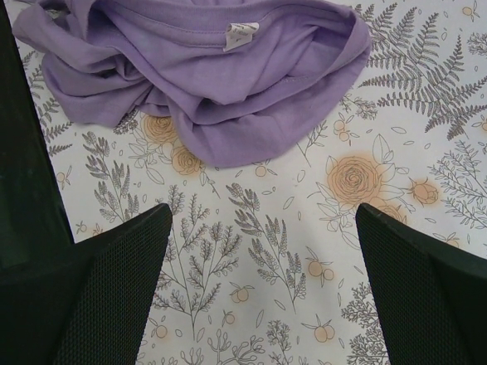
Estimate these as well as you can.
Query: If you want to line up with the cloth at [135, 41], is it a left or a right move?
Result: left
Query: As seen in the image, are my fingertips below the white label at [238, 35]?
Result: yes
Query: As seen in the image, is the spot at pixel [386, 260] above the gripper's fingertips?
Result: no
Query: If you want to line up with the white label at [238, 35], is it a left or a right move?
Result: left
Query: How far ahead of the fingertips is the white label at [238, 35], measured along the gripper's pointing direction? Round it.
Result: 14cm
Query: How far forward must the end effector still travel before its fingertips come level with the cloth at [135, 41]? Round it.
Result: 14cm
